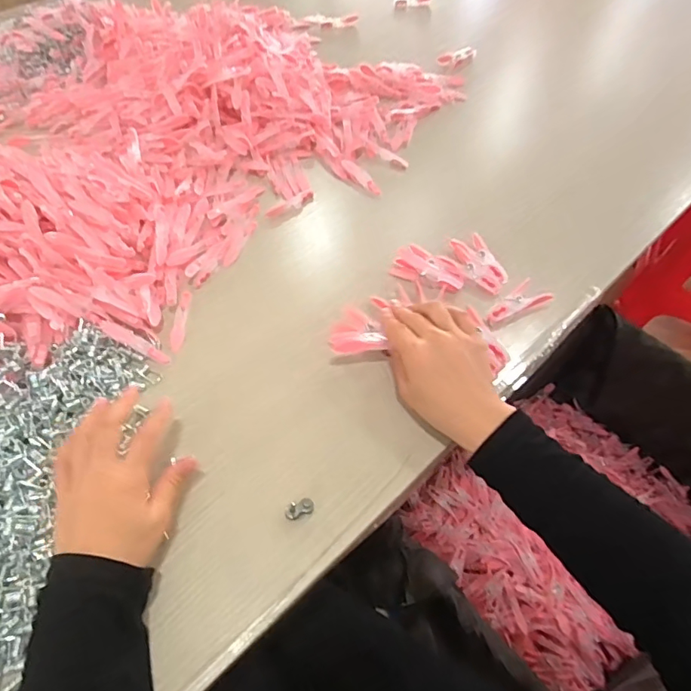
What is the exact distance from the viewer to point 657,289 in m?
1.47

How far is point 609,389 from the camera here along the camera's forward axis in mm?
1057

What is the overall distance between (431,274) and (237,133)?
13.36 inches

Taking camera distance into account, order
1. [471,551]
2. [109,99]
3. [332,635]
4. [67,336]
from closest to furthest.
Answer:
[67,336]
[332,635]
[109,99]
[471,551]

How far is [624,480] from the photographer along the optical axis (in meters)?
1.03

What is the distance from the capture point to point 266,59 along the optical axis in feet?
2.38

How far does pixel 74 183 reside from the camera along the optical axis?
1.802 ft

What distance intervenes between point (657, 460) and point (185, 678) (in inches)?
41.89

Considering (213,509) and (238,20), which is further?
(238,20)

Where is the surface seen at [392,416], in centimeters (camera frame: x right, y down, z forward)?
(4.1, 6.7, 44.9)

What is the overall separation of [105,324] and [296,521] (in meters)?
0.27

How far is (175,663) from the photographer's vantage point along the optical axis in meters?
0.32

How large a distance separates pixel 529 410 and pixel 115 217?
3.060ft

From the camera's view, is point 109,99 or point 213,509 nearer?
point 213,509

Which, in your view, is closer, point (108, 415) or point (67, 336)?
point (108, 415)

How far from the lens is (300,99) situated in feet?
2.34

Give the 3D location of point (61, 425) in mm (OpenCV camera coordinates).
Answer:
(-254, 72, 406)

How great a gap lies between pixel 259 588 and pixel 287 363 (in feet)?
0.70

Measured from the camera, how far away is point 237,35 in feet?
2.51

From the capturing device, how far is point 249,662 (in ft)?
1.58

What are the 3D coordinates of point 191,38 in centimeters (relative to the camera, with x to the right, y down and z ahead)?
(-23.7, -45.9, 76.7)

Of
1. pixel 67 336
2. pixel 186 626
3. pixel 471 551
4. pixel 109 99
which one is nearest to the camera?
pixel 186 626

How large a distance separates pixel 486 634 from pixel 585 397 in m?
0.63
